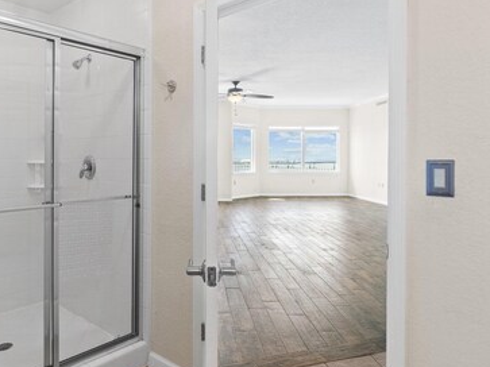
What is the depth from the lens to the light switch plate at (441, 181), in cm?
111.7
